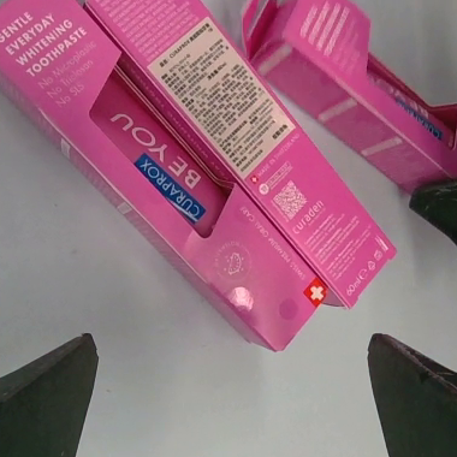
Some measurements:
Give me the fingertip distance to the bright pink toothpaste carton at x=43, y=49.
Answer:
11.6 cm from the fingertips.
